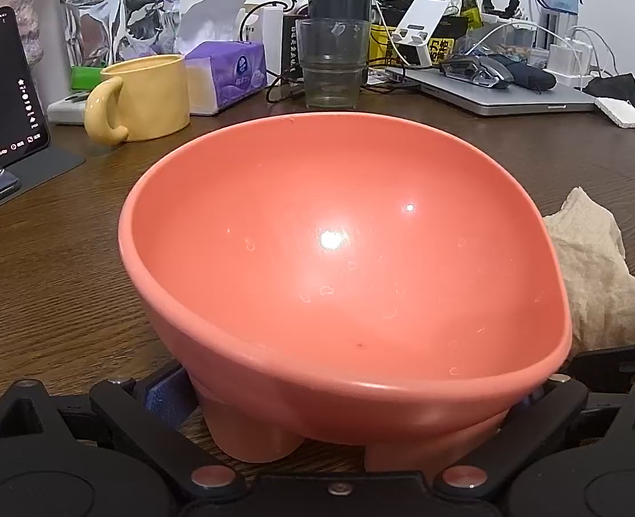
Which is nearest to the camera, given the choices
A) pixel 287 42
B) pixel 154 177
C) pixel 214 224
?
pixel 154 177

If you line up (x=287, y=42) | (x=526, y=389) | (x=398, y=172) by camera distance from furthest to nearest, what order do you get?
(x=287, y=42) > (x=398, y=172) > (x=526, y=389)

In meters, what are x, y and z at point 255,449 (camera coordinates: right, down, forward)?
(-0.019, 0.056, 0.117)

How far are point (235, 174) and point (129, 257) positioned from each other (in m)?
0.076

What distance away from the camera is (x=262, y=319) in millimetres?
146

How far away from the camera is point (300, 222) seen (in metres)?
0.165

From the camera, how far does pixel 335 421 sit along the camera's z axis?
0.072m

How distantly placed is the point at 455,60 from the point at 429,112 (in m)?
0.134

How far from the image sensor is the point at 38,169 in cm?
34.1

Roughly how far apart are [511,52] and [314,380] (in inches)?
33.27

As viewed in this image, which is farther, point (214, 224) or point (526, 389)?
point (214, 224)

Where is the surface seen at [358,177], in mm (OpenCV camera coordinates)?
(16, -32, 168)

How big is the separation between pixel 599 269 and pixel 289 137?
0.140 metres

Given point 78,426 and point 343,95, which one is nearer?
point 78,426

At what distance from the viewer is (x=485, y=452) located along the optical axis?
65 millimetres

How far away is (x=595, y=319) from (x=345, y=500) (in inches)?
5.80

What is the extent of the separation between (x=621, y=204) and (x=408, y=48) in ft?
1.516

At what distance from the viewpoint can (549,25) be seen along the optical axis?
773 millimetres

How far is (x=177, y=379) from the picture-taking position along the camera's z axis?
0.108m

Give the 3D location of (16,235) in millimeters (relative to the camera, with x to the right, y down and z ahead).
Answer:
(-216, -15, 251)

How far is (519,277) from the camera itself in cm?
12.7

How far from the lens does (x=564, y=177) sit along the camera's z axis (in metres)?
0.327

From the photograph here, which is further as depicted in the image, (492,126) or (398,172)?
(492,126)
